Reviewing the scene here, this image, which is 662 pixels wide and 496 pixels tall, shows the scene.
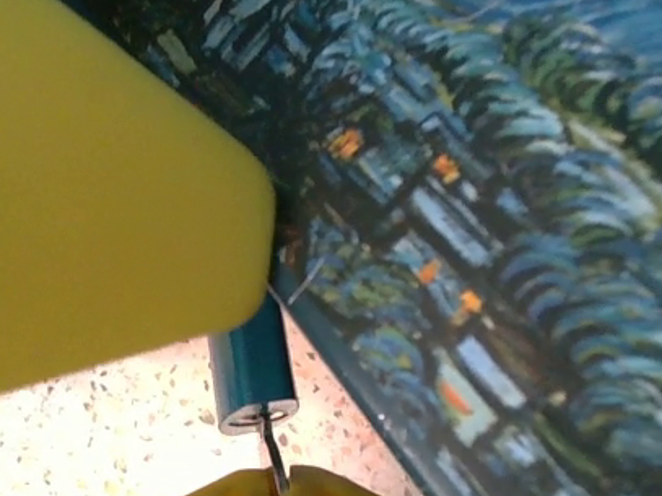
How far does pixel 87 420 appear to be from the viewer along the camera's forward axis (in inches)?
6.30

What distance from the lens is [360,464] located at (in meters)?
0.128

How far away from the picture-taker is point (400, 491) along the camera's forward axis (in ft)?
0.406

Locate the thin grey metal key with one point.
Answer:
(270, 439)

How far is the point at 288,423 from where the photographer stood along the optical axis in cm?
13.7

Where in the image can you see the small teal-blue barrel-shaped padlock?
[254, 366]

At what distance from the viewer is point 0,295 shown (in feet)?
0.129

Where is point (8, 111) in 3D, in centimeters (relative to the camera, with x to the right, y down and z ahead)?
(-2.1, -0.9, 4.0)

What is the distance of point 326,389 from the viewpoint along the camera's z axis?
135 mm

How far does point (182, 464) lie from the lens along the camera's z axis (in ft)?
0.475

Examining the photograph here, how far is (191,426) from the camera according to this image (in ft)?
0.481
